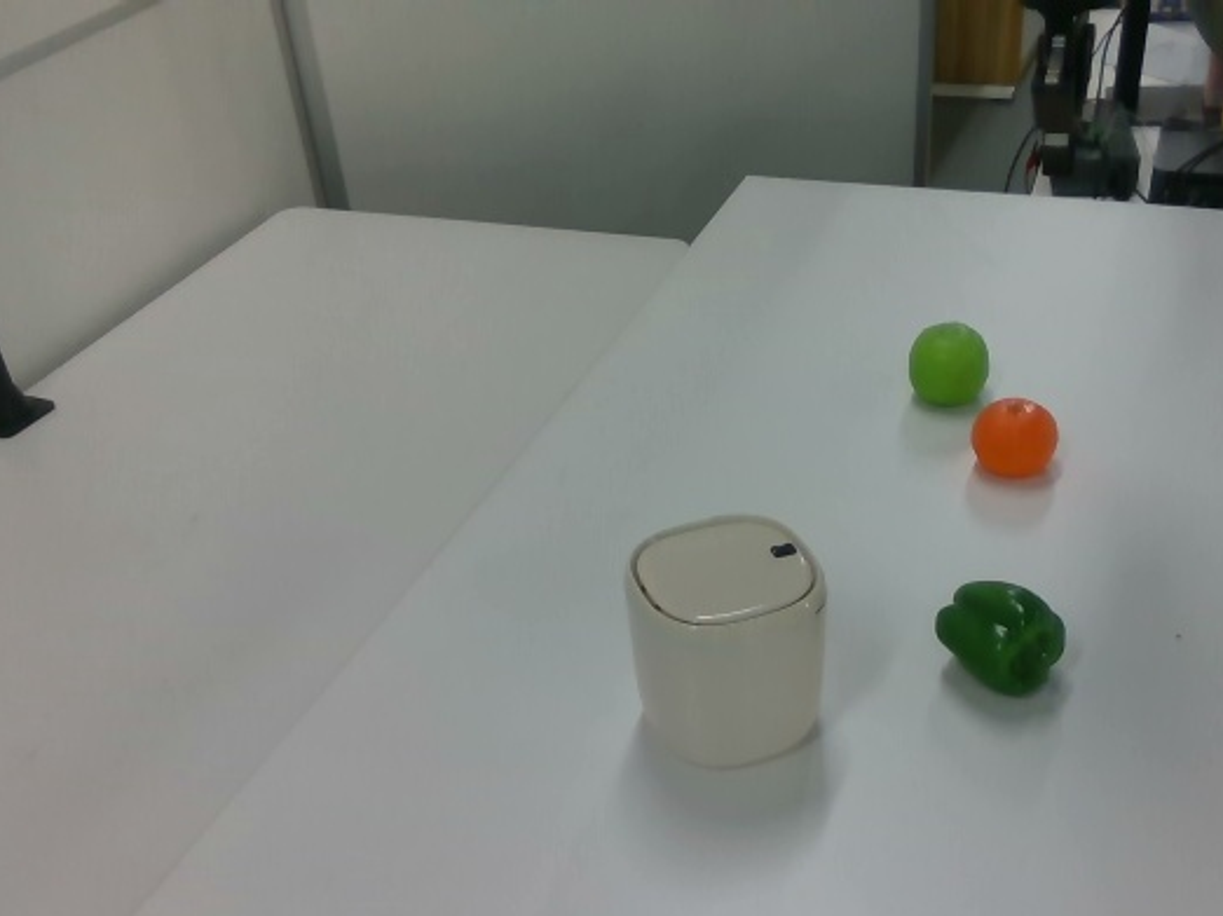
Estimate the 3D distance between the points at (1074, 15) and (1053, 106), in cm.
6.1
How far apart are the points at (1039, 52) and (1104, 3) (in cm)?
5.7
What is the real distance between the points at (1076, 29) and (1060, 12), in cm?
1.9
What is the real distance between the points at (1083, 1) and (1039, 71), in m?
0.06
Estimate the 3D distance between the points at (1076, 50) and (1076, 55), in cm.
0.4
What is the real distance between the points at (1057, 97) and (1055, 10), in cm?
5.7
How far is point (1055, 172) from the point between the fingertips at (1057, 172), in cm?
0.8
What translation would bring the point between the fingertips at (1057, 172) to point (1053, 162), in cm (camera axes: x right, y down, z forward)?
-0.8, -0.3, -1.5
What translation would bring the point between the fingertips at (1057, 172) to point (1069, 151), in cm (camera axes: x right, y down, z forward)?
0.3, -1.0, -2.0
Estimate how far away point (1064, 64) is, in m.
1.00
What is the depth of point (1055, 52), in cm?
99.8
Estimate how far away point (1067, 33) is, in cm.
99.0
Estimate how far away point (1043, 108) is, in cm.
101.8
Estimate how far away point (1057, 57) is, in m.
1.00
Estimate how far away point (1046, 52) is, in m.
1.00
